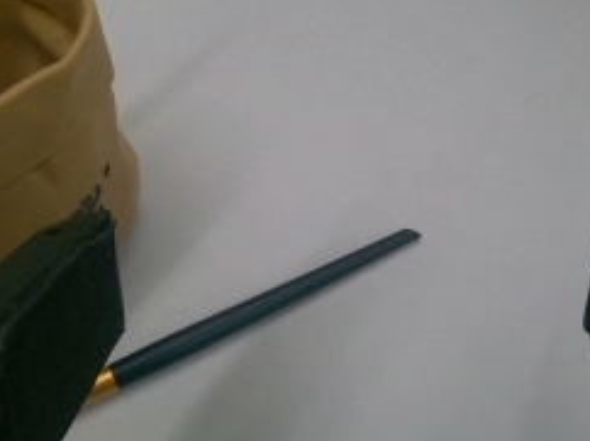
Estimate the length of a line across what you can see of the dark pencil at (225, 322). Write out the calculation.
Actual span ~ 10.8 cm
Endpoints: (112, 378), (412, 231)
Apparent span = sqrt((412 - 112)**2 + (378 - 231)**2) = 334 px
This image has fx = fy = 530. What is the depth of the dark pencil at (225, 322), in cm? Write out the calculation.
Distance = focal length * actual span / apparent span = 530 * 10.8 / 334 = 17.1 cm
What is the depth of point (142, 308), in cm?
16.4
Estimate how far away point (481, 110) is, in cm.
23.0
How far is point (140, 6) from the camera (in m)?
0.244
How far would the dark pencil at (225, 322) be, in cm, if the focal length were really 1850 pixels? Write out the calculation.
Distance = focal length * actual span / apparent span = 1850 * 10.8 / 334 = 59.8 cm
